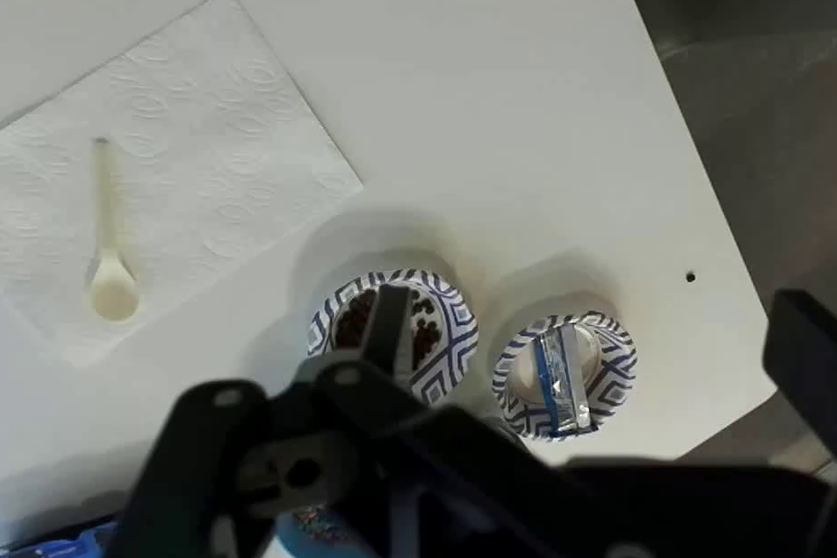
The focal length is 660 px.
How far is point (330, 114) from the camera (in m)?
0.53
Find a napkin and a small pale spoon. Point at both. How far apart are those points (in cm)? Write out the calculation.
Napkin: at (229, 170), depth ≈ 52.9 cm
Small pale spoon: at (114, 292), depth ≈ 53.8 cm
Offset in the image plane ≈ 13.8 cm
Depth offset = 53.8 - 52.9 = 0.9 cm
Total distance = sqrt(offset in the image plane^2 + depth offset^2) = sqrt(13.8^2 + 0.9^2) = 13.8 cm
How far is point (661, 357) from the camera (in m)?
0.71
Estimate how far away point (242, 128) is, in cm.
51.9
